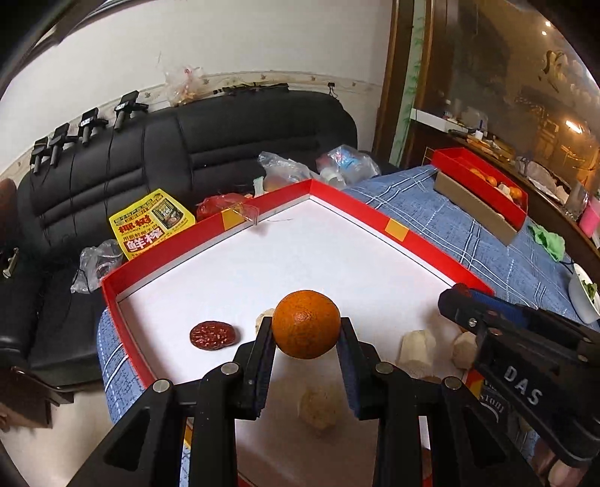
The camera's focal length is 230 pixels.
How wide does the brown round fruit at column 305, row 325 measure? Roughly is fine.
about 3 centimeters
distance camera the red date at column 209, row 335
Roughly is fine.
about 13 centimeters
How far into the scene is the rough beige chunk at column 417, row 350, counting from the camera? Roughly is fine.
about 14 centimeters
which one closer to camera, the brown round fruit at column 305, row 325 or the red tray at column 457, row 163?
the brown round fruit
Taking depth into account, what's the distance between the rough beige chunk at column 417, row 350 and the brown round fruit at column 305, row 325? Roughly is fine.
about 9 centimeters
